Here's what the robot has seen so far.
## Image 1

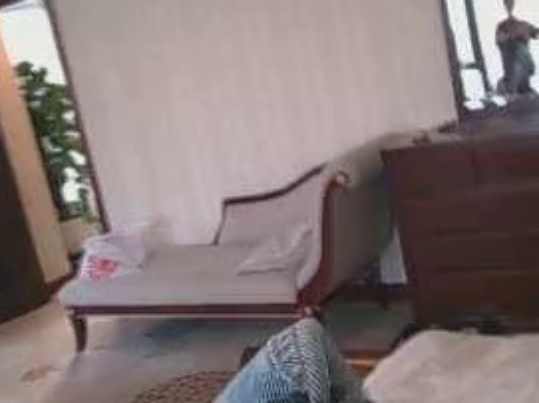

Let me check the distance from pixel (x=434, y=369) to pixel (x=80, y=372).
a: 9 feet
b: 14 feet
a
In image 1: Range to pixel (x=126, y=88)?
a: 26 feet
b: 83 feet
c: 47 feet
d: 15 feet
d
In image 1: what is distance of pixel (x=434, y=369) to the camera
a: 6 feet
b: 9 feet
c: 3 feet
a
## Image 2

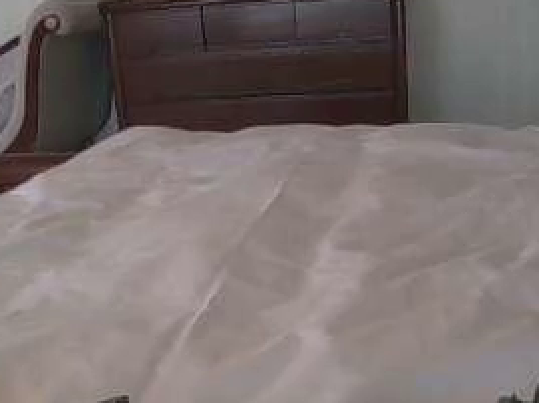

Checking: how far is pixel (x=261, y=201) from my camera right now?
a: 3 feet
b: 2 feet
a
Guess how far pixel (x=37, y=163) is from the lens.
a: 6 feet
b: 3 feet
a
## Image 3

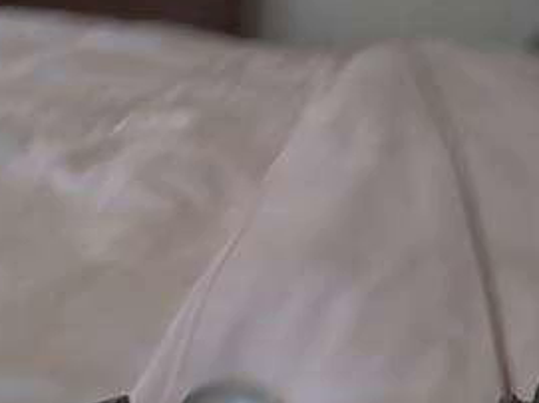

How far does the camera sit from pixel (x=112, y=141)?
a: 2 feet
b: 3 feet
b
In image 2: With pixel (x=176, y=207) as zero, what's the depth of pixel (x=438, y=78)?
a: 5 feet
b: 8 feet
b
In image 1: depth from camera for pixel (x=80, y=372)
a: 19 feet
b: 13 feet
b
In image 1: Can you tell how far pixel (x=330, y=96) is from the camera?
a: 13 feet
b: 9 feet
a
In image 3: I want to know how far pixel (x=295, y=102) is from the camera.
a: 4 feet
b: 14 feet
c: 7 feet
a
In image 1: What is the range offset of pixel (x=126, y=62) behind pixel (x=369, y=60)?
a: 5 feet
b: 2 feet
b
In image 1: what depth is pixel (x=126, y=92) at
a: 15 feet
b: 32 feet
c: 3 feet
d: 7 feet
a
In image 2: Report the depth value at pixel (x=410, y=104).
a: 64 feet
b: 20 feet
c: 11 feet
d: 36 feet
c
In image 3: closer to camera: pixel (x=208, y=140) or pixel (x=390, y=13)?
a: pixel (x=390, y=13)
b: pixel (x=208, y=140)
b
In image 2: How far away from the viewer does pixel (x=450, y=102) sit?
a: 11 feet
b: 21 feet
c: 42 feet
a
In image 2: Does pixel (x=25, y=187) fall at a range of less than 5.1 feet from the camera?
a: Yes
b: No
a
